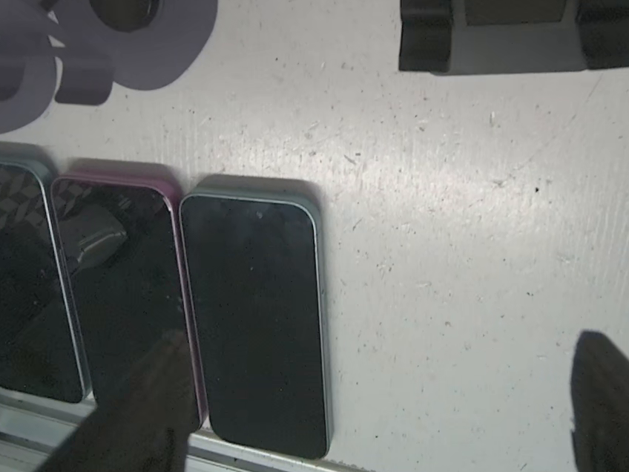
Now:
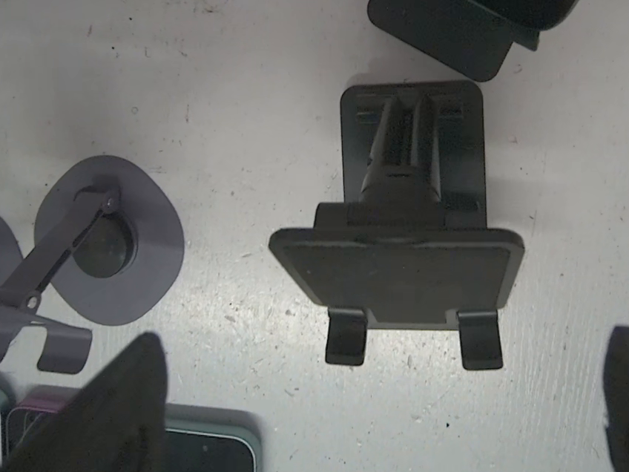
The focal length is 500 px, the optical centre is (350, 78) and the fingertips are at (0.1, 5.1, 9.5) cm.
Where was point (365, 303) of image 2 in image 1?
out of view
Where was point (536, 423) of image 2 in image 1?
out of view
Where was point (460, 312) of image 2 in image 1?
out of view
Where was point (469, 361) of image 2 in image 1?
[592, 60]
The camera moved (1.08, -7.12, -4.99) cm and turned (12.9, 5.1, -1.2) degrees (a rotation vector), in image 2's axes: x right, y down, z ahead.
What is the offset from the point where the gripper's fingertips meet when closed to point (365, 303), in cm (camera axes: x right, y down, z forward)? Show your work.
Same point in image 1: out of view, so can't triangulate
Estimated depth ~ 17.4 cm
Right of the camera ~ 0.5 cm
Down from the camera ~ 7.3 cm
From the fingertips = (right, down, depth) - fingertips = (0.5, 7.3, 17.4) - (0.1, 5.1, 9.5) = (0.4, 2.2, 7.9) cm
Would closing now pinch that exact spot? no
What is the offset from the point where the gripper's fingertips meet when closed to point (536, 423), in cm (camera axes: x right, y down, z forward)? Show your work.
Same point in image 1: out of view, so can't triangulate
Estimated depth ~ 24.7 cm
Right of the camera ~ 9.1 cm
Down from the camera ~ 15.9 cm
From the fingertips = (right, down, depth) - fingertips = (9.1, 15.9, 24.7) - (0.1, 5.1, 9.5) = (9.0, 10.8, 15.2) cm
Would closing now pinch that exact spot? no
